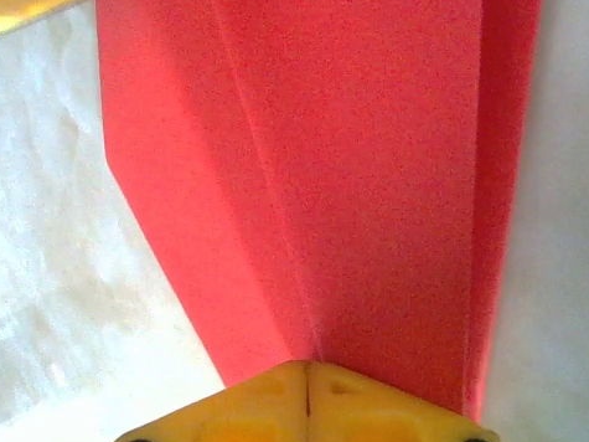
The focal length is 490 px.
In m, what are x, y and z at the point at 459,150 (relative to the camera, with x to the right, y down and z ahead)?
(0.022, -0.009, 0.063)

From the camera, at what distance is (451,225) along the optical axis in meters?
0.067

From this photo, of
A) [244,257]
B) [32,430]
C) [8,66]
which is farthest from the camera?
[32,430]

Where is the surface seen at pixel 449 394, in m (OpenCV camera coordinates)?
(0.024, 0.027, 0.075)

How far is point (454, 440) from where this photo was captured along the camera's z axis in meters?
0.064

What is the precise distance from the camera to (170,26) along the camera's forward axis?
0.296 feet

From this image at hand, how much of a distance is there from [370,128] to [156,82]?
0.052 metres

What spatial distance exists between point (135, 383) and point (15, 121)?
0.302 ft

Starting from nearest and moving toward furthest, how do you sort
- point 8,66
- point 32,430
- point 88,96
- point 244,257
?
point 244,257
point 88,96
point 8,66
point 32,430

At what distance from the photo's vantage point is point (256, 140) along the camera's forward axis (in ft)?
0.277

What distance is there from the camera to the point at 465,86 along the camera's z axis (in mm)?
60

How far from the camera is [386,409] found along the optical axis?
7.3 cm

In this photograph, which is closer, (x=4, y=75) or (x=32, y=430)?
(x=4, y=75)

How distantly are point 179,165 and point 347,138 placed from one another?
4.5 cm

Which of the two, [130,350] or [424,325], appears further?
[130,350]

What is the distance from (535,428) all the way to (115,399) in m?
0.131

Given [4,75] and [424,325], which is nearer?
[424,325]

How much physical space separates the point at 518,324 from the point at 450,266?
0.039 feet

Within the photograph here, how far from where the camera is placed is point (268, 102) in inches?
3.13

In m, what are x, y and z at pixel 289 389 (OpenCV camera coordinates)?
(-0.001, 0.027, 0.079)

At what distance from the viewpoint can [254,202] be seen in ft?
0.295

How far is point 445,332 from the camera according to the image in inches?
2.83
